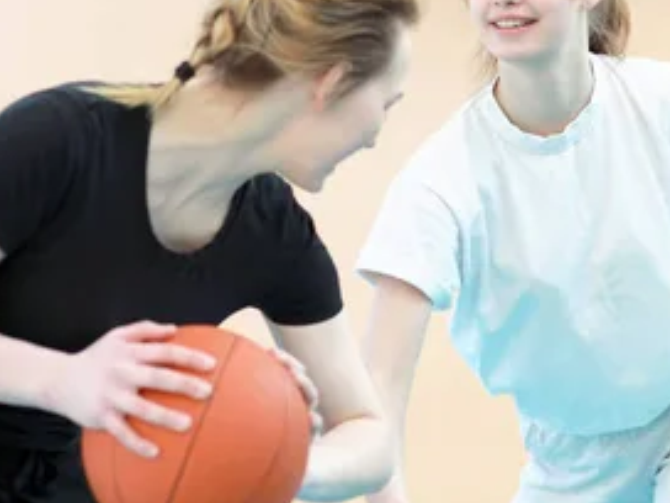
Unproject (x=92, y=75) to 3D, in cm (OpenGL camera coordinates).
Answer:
(-89, 64, -613)

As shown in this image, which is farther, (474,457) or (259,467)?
(474,457)

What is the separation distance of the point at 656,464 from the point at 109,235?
1.26 meters

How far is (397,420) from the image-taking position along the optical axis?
284 cm

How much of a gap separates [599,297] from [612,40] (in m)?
0.56

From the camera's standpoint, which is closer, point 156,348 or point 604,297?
point 156,348

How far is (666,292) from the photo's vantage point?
297 cm

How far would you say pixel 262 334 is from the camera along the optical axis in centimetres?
596

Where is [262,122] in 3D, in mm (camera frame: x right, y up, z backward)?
(-101, 181, -2332)

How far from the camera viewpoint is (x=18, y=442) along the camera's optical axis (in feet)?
7.71

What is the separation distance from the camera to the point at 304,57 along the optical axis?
91.2 inches

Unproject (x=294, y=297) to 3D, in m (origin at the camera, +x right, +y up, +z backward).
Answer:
(-0.06, -0.07, -2.49)

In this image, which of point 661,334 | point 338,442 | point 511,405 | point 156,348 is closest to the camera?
point 156,348

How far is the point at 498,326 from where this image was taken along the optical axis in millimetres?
3029

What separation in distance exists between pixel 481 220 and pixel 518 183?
9 centimetres

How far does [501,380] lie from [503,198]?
37cm

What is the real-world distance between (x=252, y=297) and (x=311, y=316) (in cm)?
11

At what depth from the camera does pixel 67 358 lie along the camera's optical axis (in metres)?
2.11

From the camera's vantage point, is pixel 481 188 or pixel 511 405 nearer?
pixel 481 188

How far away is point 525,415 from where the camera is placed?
10.5 ft

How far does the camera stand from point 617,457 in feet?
10.0

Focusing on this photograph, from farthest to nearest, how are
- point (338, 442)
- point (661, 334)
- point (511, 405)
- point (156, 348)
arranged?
point (511, 405), point (661, 334), point (338, 442), point (156, 348)

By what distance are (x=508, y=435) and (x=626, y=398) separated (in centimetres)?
281
